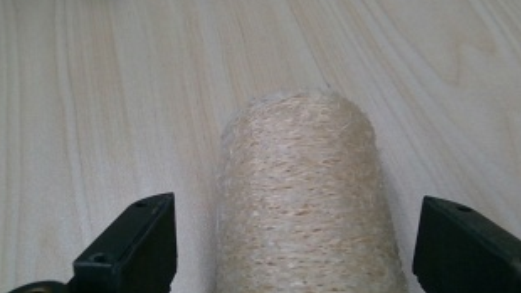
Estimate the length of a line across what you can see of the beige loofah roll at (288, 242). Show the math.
Actual size ≈ 4.0 cm
Endpoints: (219, 242), (394, 242)
Apparent size = 394 - 219 = 175 px
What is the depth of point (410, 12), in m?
0.161
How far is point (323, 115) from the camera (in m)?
0.088
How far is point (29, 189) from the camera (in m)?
0.142
